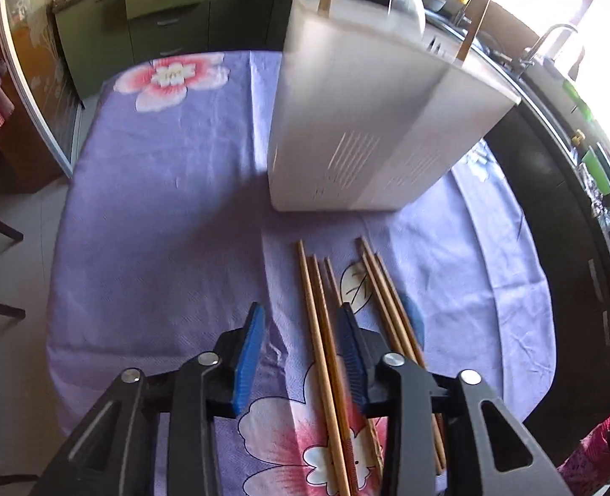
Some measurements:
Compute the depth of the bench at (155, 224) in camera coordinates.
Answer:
0.183 meters from the camera.
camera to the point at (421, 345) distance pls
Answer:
The camera is 0.195 meters from the point at (421, 345).
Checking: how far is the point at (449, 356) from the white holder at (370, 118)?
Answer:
That's roughly 0.208 meters.
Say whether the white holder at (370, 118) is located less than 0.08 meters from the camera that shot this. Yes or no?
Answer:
No
